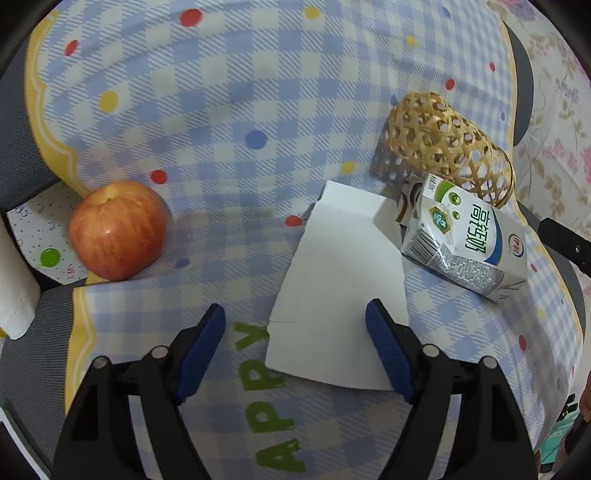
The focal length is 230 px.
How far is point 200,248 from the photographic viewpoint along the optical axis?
6.49 inches

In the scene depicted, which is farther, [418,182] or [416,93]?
[418,182]

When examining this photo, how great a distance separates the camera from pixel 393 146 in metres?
0.160

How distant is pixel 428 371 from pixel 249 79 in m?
0.170

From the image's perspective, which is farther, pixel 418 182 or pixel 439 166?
pixel 418 182

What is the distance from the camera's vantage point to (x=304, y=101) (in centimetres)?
13.2

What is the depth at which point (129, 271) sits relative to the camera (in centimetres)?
12.8

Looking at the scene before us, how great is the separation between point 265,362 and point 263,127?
0.477ft

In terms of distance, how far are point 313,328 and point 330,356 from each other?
19mm

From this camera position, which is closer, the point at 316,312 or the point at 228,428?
the point at 228,428

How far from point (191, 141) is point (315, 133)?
0.091 metres

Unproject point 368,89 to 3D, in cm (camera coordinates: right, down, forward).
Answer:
(5.8, -12.5, 14.0)

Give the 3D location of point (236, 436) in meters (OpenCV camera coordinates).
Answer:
(-0.029, 0.093, 0.082)

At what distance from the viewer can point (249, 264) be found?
0.149m

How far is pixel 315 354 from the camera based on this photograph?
110 mm

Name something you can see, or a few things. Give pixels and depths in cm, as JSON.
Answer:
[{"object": "paper", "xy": [340, 295], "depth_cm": 13.3}]

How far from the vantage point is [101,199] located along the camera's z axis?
118 mm

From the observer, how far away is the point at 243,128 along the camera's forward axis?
0.444ft
